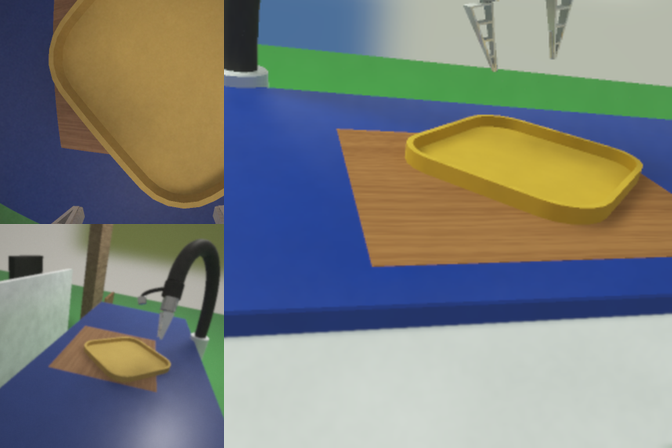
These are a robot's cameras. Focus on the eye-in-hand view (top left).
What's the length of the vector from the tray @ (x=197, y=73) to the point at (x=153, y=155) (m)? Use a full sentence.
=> The real-world distance between the tray @ (x=197, y=73) and the point at (x=153, y=155) is approximately 0.098 metres.
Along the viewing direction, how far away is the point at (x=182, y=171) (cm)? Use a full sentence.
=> The z-distance from the camera to the point at (x=182, y=171) is 20.4 centimetres.
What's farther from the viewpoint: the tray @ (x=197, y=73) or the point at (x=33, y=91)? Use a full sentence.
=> Of the tray @ (x=197, y=73) and the point at (x=33, y=91), the camera is farther from the point at (x=33, y=91).
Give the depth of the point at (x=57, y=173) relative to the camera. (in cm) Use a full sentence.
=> The depth of the point at (x=57, y=173) is 29.1 centimetres.
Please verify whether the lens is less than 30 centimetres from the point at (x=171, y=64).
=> yep
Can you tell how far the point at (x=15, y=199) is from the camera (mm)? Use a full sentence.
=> The distance from the camera to the point at (x=15, y=199) is 371 millimetres.
